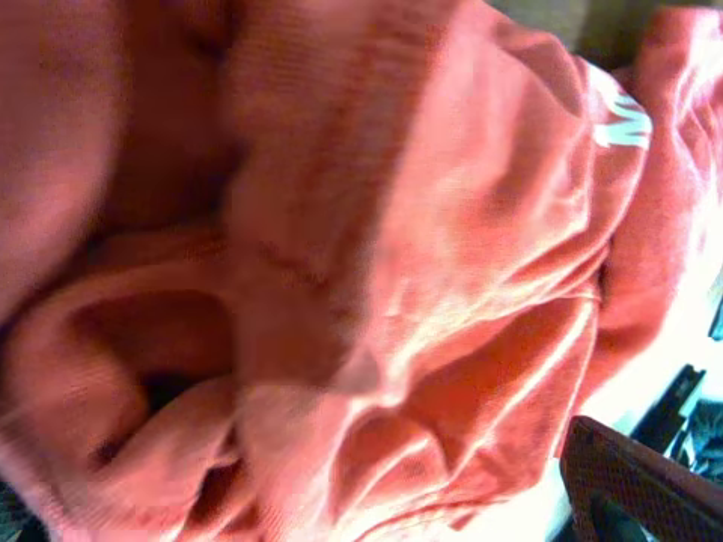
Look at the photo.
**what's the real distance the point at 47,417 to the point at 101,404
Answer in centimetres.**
0.7 cm

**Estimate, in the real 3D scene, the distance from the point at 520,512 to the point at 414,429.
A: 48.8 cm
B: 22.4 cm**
B

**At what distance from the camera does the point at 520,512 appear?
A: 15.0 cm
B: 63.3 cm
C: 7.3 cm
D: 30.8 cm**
D

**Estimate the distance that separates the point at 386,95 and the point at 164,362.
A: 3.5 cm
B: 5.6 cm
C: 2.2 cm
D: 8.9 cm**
B

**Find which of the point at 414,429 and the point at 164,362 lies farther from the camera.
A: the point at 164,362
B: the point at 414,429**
B

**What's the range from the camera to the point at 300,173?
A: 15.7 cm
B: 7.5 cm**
B

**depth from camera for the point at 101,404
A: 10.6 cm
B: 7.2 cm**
B

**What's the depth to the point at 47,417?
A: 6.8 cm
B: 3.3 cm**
A

